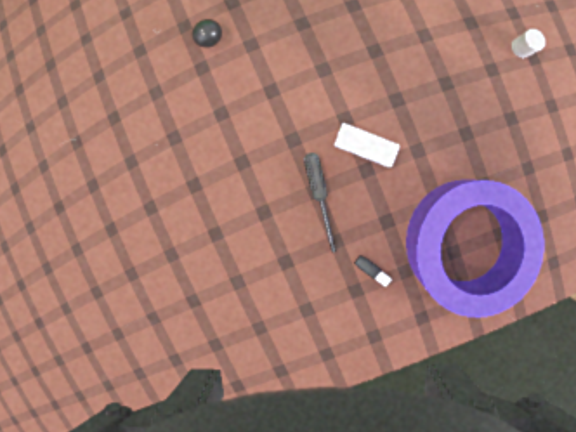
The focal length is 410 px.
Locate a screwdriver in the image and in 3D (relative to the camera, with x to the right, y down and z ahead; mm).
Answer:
[318,189], at (26, -22, 349)

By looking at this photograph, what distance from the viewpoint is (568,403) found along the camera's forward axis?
0.570 meters

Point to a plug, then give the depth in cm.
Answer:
(372, 269), 35.4 cm

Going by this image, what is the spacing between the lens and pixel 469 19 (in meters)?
0.333

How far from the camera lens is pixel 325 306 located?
1.218 ft

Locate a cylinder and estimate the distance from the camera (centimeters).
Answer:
(528,44), 30.0 centimeters

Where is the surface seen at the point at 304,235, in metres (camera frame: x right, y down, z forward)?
(0.015, 0.017, 0.367)

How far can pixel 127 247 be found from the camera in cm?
38.5

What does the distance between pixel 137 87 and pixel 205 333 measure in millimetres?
249

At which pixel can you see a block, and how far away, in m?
(366, 144), 0.338 m

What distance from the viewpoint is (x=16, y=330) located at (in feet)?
1.348

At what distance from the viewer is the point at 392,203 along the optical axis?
0.357 metres

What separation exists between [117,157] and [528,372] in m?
0.852

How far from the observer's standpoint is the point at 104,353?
0.400 meters

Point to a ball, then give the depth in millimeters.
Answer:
(207,33), 333 millimeters

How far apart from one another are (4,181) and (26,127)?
0.067 meters

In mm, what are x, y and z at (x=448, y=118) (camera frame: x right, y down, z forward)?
(141, -91, 344)

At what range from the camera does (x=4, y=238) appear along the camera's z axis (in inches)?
15.75

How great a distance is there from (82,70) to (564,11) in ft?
1.599
